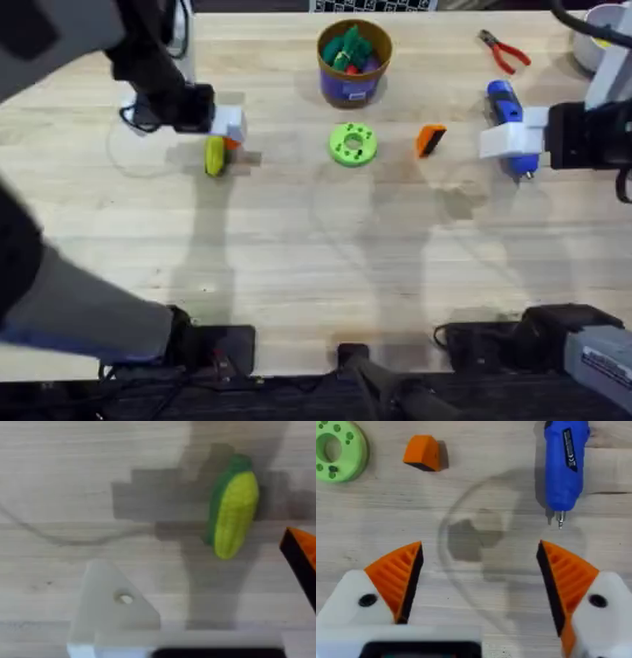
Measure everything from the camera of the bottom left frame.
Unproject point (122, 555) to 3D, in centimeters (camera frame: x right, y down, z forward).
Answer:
(-3.4, 1.5, 25.2)

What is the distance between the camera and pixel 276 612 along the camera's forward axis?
279mm

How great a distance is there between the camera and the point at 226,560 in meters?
0.251

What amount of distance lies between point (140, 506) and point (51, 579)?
0.123 meters

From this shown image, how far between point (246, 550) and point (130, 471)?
0.127 m

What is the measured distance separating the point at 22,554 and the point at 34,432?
4.53 inches

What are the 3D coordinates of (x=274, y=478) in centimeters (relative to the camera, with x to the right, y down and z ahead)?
(9.4, -4.9, 21.3)

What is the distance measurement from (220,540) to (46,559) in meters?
0.167

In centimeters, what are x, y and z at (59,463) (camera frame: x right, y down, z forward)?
(-8.0, -6.2, 21.5)

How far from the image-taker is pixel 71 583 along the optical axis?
26.8cm

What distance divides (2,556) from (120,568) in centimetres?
11.5

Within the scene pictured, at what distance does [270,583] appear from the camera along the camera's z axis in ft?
0.856

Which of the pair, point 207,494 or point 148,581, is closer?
point 207,494

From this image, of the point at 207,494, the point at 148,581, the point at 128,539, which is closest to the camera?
the point at 207,494

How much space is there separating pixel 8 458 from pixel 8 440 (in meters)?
0.015

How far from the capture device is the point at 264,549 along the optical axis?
0.244 metres

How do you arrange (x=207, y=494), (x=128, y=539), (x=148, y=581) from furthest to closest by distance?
(x=148, y=581), (x=128, y=539), (x=207, y=494)

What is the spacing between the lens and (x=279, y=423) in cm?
19.1

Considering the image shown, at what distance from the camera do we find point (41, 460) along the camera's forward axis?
8.43 inches

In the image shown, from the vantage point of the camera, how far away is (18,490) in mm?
226

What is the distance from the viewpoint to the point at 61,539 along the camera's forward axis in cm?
24.5

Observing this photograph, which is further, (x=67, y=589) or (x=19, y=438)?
(x=67, y=589)

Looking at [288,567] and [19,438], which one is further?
[288,567]
